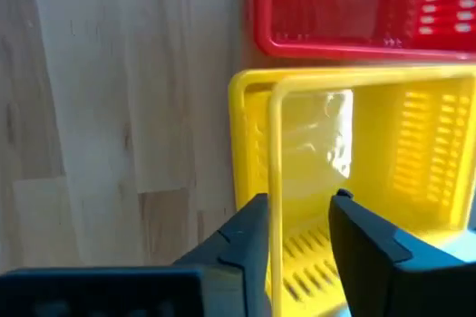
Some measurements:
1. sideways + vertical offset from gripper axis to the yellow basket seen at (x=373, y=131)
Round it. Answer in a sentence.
To line the gripper up with the yellow basket seen at (x=373, y=131) in its own frame, it should move 8 centimetres right and 2 centimetres down.
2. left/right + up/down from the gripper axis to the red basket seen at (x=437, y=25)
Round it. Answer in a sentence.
The sideways and vertical offset from the gripper's axis to the red basket seen at (x=437, y=25) is 14 centimetres right and 7 centimetres up.
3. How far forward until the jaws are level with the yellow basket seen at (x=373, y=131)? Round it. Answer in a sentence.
The forward distance from the fingertips along the gripper's pointing direction to the yellow basket seen at (x=373, y=131) is 17 centimetres.
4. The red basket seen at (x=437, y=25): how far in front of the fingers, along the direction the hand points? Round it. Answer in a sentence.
Along the gripper's pointing direction, the red basket seen at (x=437, y=25) lies ahead of the fingertips by 19 centimetres.
